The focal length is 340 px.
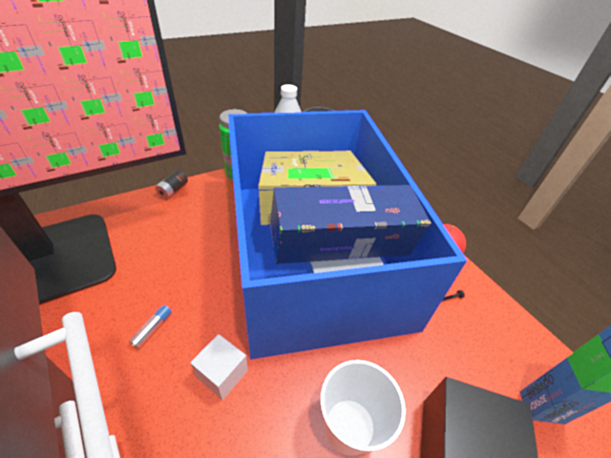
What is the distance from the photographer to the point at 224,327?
0.502 meters

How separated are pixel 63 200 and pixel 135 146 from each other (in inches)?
73.84

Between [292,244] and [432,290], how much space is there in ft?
0.618

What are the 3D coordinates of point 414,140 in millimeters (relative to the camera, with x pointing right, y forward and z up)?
(883, 2750, 713)

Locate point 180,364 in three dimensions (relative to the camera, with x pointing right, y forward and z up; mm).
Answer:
(-168, 459, -184)

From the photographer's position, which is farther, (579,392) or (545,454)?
(545,454)

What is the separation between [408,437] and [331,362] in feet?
0.417

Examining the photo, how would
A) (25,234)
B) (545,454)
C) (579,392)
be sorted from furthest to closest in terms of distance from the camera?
1. (25,234)
2. (545,454)
3. (579,392)

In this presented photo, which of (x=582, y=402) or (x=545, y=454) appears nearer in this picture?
(x=582, y=402)

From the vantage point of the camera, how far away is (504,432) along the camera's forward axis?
351 mm

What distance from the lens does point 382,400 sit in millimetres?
398

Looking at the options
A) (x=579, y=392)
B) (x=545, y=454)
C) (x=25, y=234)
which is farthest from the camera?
(x=25, y=234)

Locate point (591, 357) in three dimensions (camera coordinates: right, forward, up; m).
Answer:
(0.299, 0.356, -0.134)

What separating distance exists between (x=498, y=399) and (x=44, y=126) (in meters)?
0.633

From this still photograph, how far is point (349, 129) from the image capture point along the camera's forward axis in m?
0.672

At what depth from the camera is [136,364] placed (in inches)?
17.93

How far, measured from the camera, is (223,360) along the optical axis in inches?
16.54

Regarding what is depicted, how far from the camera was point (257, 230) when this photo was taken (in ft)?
2.111

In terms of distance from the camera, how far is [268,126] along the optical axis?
63.4cm

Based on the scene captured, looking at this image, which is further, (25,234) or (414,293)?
(25,234)

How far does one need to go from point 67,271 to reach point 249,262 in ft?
0.939

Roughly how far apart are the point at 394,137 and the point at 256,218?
93.01 inches

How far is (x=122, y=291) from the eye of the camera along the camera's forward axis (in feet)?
1.752
